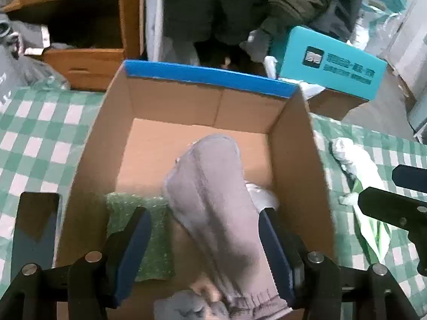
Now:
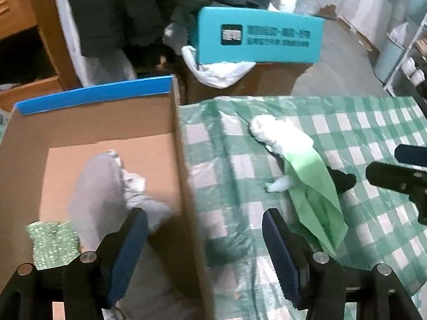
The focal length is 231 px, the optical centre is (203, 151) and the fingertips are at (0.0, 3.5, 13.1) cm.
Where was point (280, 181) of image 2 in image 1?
[350, 197]
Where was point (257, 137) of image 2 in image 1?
[337, 155]
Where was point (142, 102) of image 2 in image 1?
[257, 99]
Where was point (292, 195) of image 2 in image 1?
[356, 211]
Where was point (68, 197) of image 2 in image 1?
[162, 173]
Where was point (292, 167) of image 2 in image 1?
[361, 187]
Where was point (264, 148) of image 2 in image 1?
[339, 166]
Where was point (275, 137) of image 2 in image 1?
[352, 159]
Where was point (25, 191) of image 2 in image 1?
[111, 156]
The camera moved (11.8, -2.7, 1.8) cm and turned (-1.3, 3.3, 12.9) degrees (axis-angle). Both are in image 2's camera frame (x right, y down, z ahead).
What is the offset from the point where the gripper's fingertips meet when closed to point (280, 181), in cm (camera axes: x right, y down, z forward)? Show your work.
In image 1: (350, 197)
Lens distortion: too large to triangulate
Depth by eye ≈ 29.6 cm
Right of the camera ≈ 10.3 cm
Down from the camera ≈ 4.1 cm
Offset = (right, down, depth) - fingertips = (10.3, 4.1, 29.6) - (0.0, 3.5, 13.1) = (10.3, 0.6, 16.5) cm
Between the fingers? no
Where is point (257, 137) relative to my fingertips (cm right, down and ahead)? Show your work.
In image 1: (337, 155)
Lens distortion: too large to triangulate
Depth by eye ≈ 33.1 cm
Right of the camera ≈ 8.0 cm
Down from the camera ≈ -2.1 cm
Offset = (right, down, depth) - fingertips = (8.0, -2.1, 33.1) - (0.0, 3.5, 13.1) = (8.0, -5.6, 20.0) cm
Between the fingers? no
